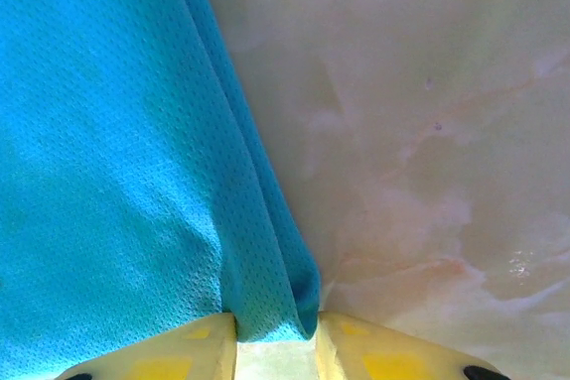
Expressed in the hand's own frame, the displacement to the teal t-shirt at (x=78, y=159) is 0.047 m to the left, 0.038 m up and 0.016 m forward.
